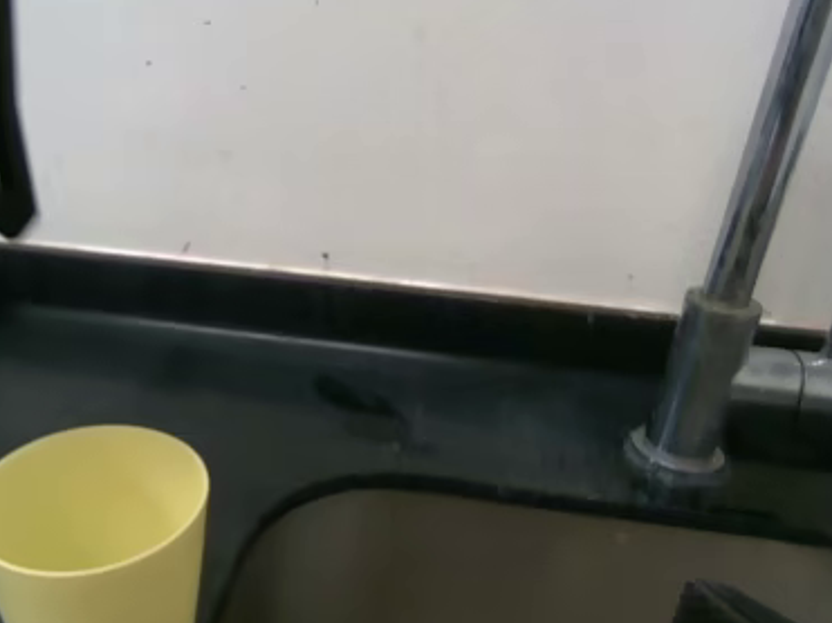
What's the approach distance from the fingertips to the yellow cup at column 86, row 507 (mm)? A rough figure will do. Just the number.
138

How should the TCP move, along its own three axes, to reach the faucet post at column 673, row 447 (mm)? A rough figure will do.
189 to the right, 162 down, 253 forward

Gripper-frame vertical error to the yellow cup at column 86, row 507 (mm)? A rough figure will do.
110 down

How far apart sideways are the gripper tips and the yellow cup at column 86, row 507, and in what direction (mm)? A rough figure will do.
89 to the left

